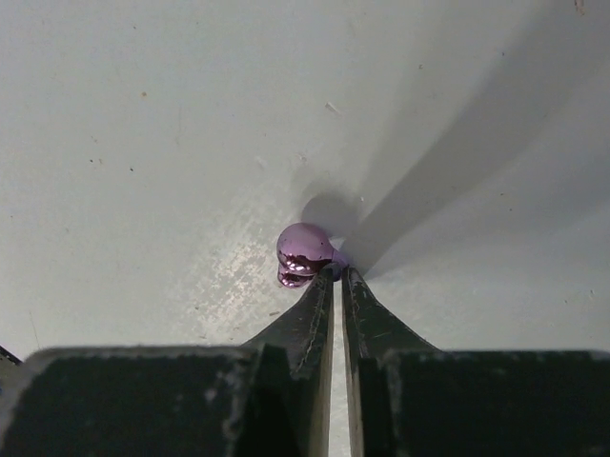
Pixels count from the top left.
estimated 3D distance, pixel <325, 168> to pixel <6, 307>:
0.255 m
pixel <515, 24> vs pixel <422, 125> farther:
pixel <422, 125>
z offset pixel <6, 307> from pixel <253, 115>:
0.144 m
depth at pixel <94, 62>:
0.148 m
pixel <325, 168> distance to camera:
0.133 m
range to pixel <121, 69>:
0.145 m
